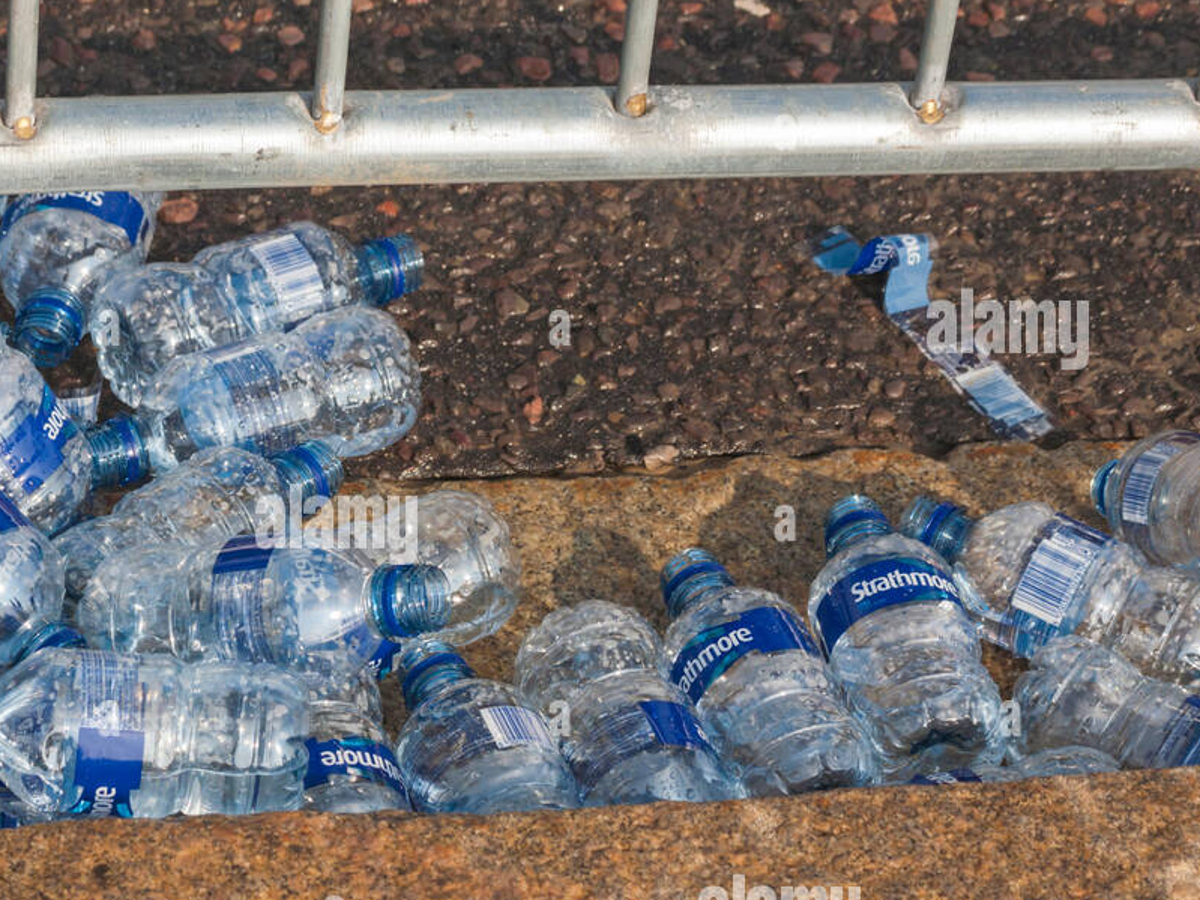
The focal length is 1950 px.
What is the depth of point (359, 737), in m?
3.180
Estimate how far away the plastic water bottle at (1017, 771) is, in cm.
336.9
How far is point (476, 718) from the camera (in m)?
3.277
